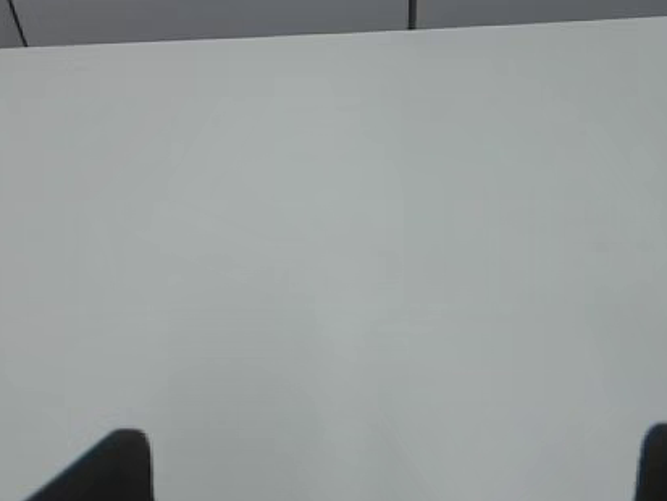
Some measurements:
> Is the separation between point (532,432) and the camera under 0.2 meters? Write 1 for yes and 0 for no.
0
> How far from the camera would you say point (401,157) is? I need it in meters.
0.620 meters
